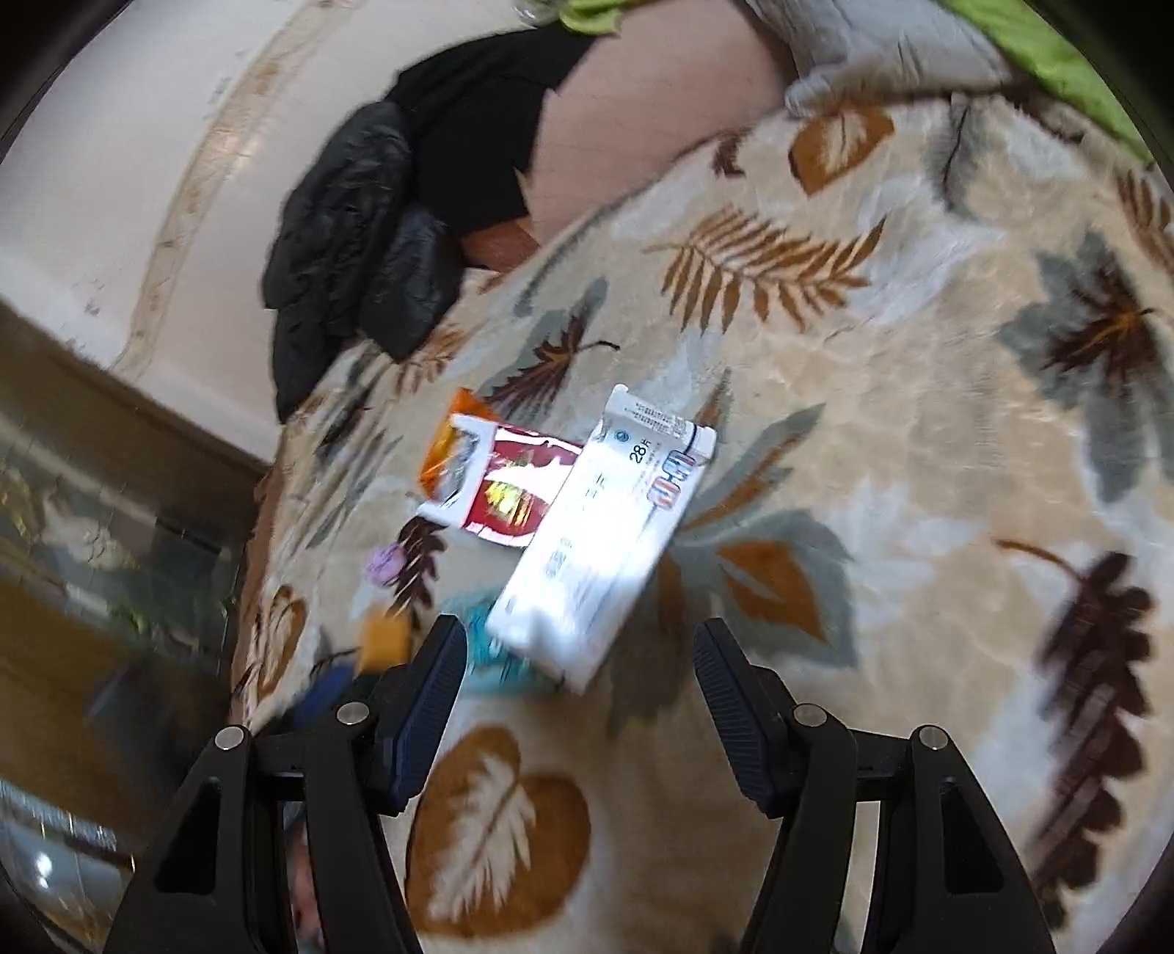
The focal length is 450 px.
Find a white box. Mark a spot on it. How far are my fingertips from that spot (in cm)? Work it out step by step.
Where the fingertips would meet: at (583, 631), depth: about 12.9 cm
White box: at (602, 543), depth: about 18.4 cm
Ahead = object depth - fingertip depth = 18.4 - 12.9 = 5.5 cm
Right of the fingertips: about 0.8 cm
Down from the fingertips: about -2.2 cm
Straight-line distance = sqrt(ahead^2 + right^2 + down^2) = sqrt(5.5^2 + 0.8^2 + (-2.2)^2) = 6.0 cm
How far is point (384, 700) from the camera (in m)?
0.080
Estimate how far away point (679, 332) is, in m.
0.244
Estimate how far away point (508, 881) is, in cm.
15.8
